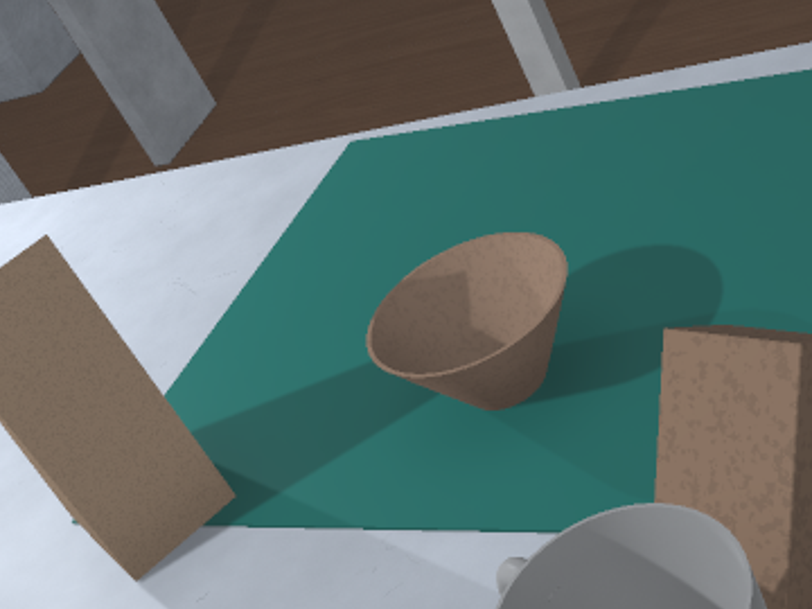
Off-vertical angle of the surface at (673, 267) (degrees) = 90°
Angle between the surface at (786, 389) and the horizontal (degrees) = 50°
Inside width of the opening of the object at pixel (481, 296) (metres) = 0.092 m
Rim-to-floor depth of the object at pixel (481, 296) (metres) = 0.046 m
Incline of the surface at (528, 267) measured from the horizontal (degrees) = 59°
